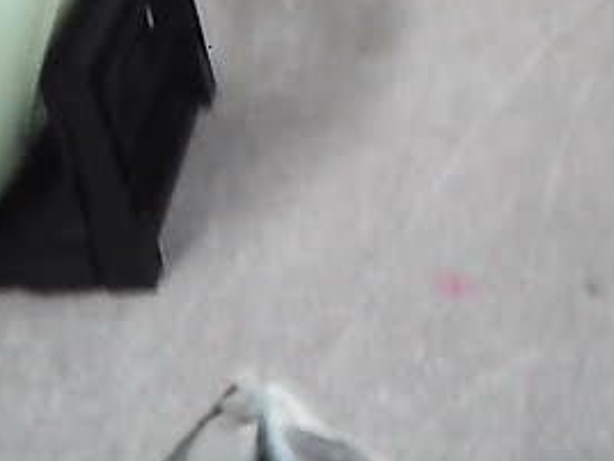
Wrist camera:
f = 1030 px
In this photo, does the spot at pixel x=12, y=209 lie less than 60 cm from the point the shot was taken from? (yes/no) yes
How far off is the spot at pixel x=363, y=374 from whoever took this picture in cm? Its depth is about 28.1 cm.
What depth would a depth sensor at the camera report for the spot at pixel x=104, y=180 in cm? Approximately 29.7 cm.
What's nearer the camera in this picture, the spot at pixel x=340, y=44 or the spot at pixel x=532, y=315? Closer: the spot at pixel x=532, y=315
For this image, determine the depth of the spot at pixel x=347, y=90. Report lengths in cm. Looks like 39.3 cm.
What is the direct line distance between the spot at pixel x=12, y=209 and the spot at pixel x=363, y=374 in cm? I'd say 12.5 cm.
Range to the spot at pixel x=466, y=372 in cm? Maybe 27.5 cm.
Measure the straight-line distance from the spot at pixel x=466, y=372 to the spot at pixel x=532, y=315. Report lengths in cm. Best guess: 2.7 cm.
